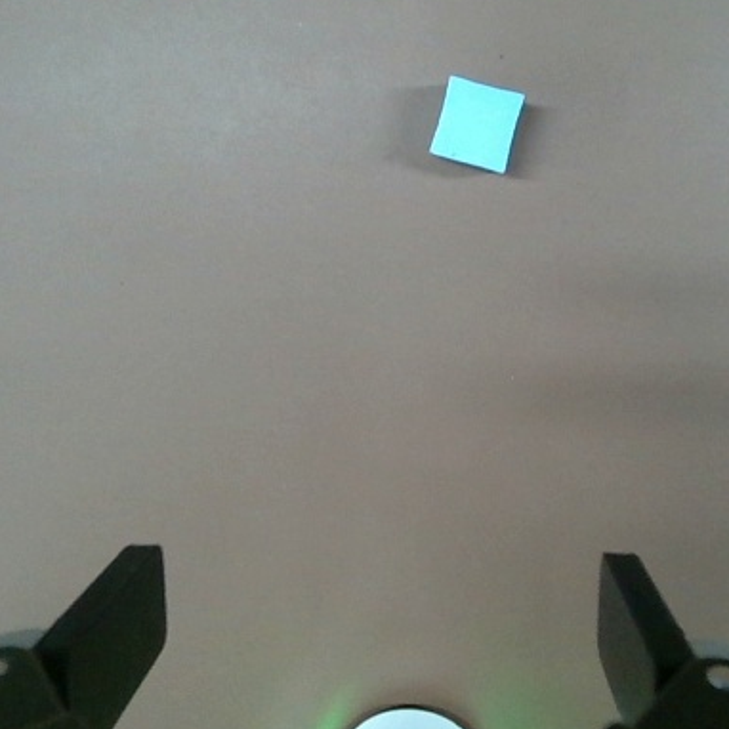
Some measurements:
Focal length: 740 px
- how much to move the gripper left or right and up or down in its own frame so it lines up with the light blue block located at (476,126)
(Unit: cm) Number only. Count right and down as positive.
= (4.5, -16.9)
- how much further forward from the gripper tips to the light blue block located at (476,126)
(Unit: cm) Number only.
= 41.0
